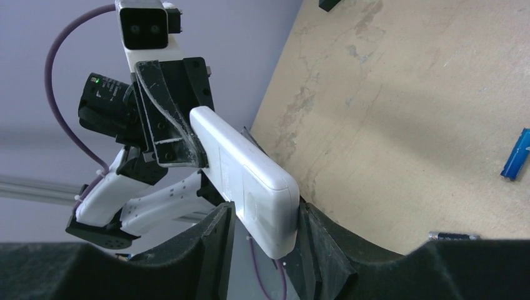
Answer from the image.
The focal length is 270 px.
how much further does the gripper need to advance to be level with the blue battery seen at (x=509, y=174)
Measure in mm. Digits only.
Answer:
57
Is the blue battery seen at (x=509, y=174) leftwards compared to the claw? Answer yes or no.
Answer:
no
